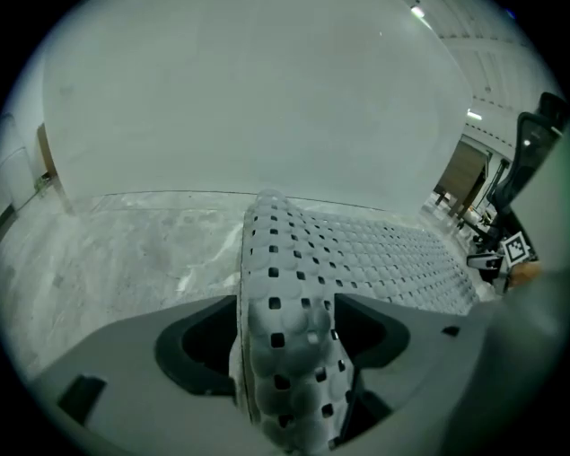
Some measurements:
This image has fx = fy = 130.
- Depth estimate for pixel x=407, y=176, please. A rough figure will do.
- The z-distance from the camera to pixel x=407, y=176 is 33 cm.
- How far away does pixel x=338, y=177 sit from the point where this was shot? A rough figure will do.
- Measured from the camera, pixel x=338, y=177 is 33 cm away.
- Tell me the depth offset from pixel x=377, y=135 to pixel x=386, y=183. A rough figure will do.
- The difference in camera distance, pixel x=386, y=183 minus pixel x=377, y=135, is 7 cm.
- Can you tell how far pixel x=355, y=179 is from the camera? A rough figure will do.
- In this image, the depth of pixel x=355, y=179 is roughly 33 cm.
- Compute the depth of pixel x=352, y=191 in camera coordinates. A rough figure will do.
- The distance between the lens and pixel x=352, y=191 is 35 cm.
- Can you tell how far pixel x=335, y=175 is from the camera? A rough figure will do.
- Pixel x=335, y=175 appears at a camera distance of 32 cm.
